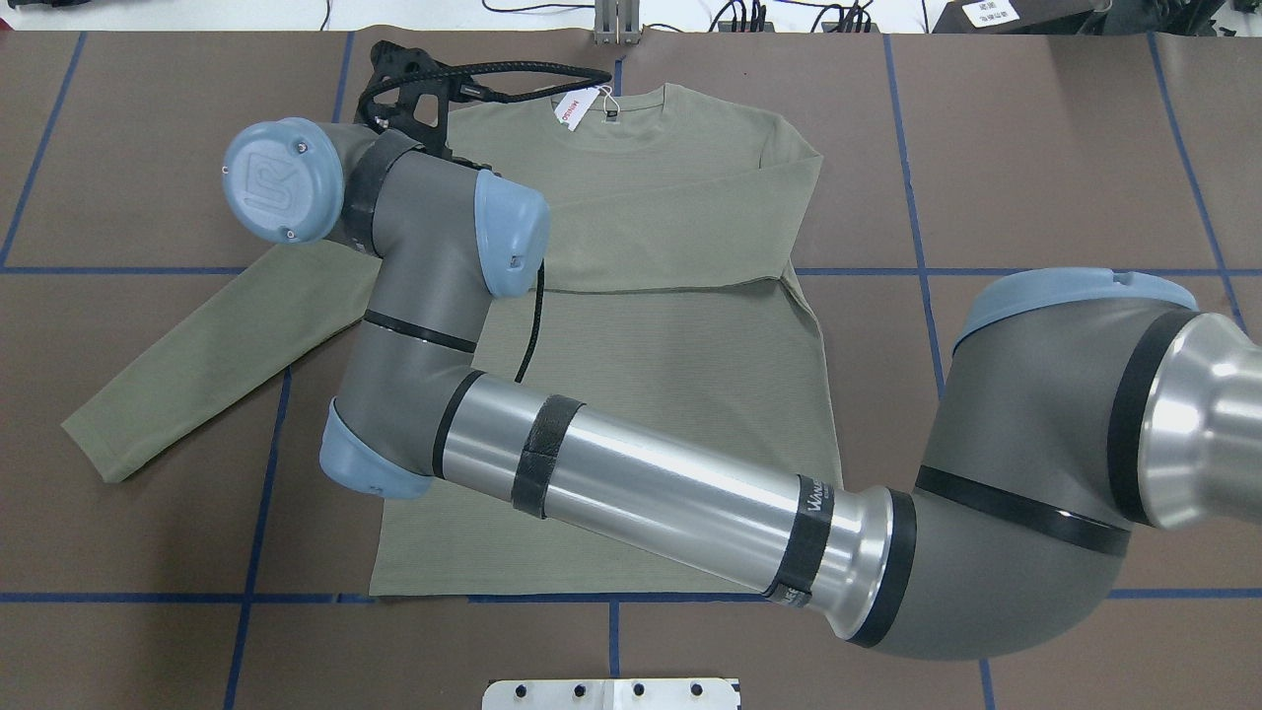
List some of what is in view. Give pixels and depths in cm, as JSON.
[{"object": "olive green long-sleeve shirt", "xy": [672, 284], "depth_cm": 88.8}, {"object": "white base plate", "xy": [619, 692], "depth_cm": 70.4}, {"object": "aluminium frame post", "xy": [617, 22], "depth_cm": 99.0}]
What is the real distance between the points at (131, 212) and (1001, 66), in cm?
124.7
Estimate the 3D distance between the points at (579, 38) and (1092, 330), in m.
0.867
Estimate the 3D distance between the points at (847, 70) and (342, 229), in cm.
84.0
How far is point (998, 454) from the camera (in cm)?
38.1
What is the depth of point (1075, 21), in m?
1.113
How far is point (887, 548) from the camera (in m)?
0.384
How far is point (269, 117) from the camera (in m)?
0.979
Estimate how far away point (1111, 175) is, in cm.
96.7
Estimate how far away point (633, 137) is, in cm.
97.0
